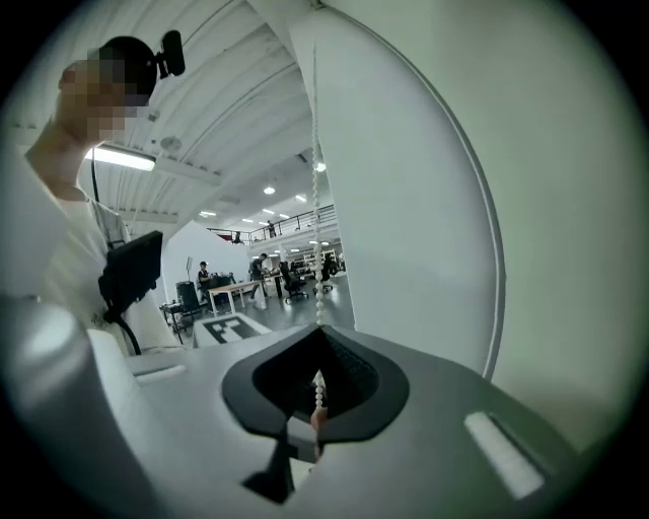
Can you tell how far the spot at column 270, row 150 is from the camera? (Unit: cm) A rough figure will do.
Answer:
Approximately 149 cm.
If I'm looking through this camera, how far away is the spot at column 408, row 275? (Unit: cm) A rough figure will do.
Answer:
The camera is 18 cm from the spot at column 408, row 275.
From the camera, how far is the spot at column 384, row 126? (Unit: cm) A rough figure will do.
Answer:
Around 17 cm.
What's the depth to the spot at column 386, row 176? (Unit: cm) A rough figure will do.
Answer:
18 cm.
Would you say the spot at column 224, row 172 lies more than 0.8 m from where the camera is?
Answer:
yes
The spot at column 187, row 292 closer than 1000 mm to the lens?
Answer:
no
